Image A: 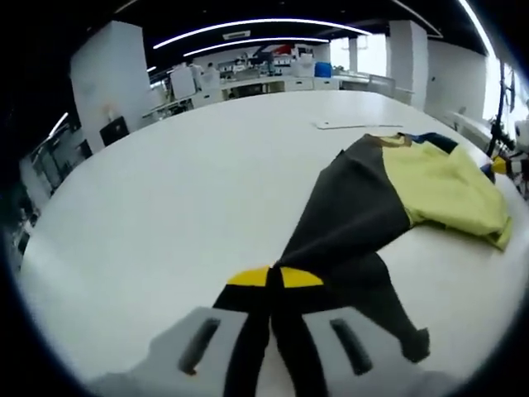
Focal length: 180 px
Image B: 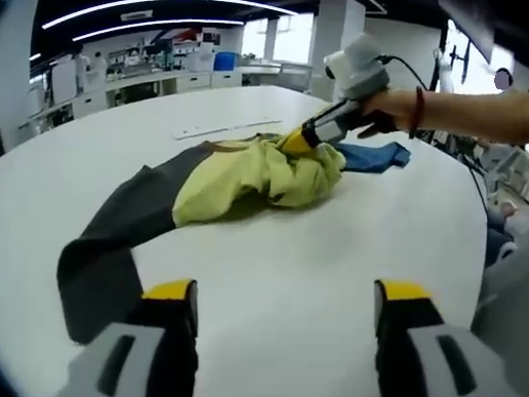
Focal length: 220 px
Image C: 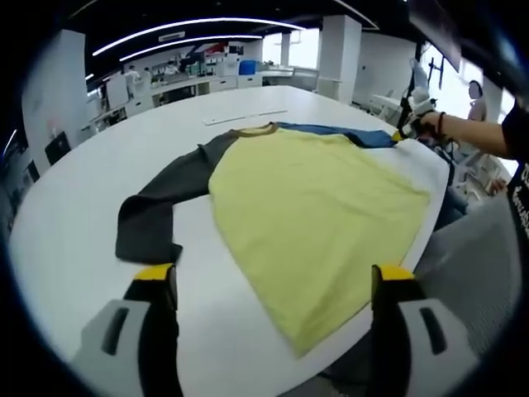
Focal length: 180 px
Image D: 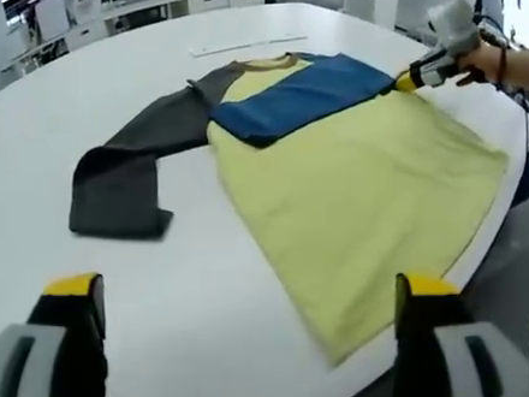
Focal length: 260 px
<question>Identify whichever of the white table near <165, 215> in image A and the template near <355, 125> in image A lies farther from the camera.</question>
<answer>The template is the more distant one.</answer>
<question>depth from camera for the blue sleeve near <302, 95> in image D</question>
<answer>It's roughly 33.8 centimetres from the lens.</answer>
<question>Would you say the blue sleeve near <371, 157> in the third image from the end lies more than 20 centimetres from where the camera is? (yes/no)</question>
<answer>yes</answer>
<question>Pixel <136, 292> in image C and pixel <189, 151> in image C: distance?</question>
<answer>Best guess: 35.3 centimetres.</answer>
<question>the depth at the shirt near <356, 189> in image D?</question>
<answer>The shirt near <356, 189> in image D sits about 23.2 centimetres away.</answer>
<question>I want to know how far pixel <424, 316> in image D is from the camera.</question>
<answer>That's 7.3 centimetres.</answer>
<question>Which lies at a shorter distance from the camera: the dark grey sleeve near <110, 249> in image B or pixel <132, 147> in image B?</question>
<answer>Looks like the dark grey sleeve near <110, 249> in image B.</answer>
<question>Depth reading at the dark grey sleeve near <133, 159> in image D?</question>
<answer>25.0 centimetres or so.</answer>
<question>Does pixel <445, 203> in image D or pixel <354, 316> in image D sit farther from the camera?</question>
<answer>It's pixel <445, 203> in image D.</answer>
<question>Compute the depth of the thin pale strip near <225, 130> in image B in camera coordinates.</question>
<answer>49.0 centimetres or so.</answer>
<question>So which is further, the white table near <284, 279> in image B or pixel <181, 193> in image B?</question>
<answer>The more distant is pixel <181, 193> in image B.</answer>
